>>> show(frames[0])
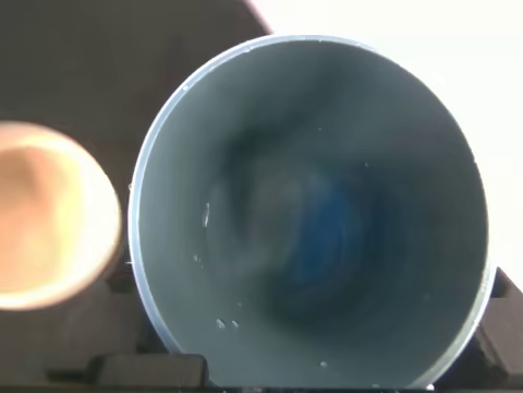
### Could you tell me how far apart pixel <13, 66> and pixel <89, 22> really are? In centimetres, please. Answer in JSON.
{"value_cm": 6.6}

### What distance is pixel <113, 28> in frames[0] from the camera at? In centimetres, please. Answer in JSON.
{"value_cm": 28.7}

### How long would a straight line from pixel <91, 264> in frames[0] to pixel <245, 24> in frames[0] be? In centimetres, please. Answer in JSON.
{"value_cm": 31.7}

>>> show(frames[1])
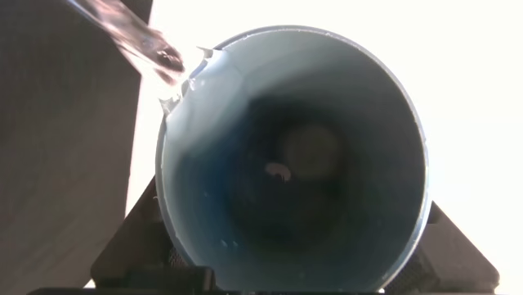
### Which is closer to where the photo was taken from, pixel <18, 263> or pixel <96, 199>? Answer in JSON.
{"value": "pixel <18, 263>"}

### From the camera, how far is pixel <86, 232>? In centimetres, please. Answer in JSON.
{"value_cm": 44.3}

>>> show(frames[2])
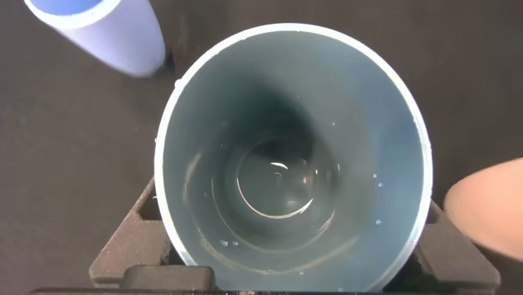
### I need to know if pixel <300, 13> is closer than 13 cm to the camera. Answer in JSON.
{"value": false}

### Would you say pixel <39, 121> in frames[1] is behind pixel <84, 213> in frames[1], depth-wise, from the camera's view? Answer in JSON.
{"value": false}

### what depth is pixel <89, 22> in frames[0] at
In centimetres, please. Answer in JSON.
{"value_cm": 27.3}

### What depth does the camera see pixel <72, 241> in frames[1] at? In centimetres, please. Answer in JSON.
{"value_cm": 41.9}

